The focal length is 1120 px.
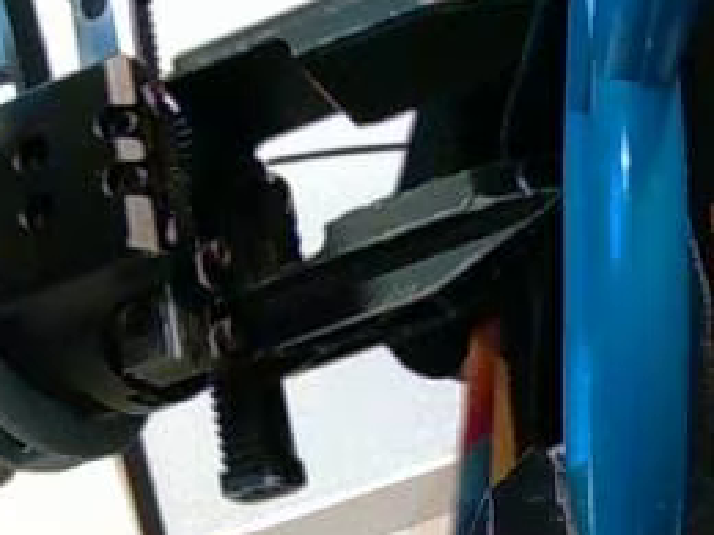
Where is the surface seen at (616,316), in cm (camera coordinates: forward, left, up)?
(7.4, -1.8, -0.3)

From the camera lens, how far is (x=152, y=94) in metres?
0.186

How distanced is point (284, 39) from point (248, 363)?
0.055 m

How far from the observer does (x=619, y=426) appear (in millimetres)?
73

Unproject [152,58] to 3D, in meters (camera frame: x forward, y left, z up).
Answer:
(0.199, 0.034, 0.036)

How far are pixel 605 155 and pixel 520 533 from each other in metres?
0.028

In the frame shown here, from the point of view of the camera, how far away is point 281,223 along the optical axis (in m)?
0.204

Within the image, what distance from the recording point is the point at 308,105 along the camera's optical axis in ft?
0.656

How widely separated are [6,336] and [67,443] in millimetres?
22

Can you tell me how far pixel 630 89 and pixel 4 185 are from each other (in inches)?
5.18

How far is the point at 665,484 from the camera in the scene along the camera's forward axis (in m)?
0.072

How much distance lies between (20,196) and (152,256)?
0.026 m

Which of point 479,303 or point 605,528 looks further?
point 479,303

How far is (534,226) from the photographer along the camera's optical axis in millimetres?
159

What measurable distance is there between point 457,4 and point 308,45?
2.6cm

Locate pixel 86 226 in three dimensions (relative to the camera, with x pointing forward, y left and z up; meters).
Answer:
(0.176, 0.040, 0.006)

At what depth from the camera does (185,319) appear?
7.08 inches

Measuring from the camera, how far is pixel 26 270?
180 mm

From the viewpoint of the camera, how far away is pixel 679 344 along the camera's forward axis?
0.073 metres
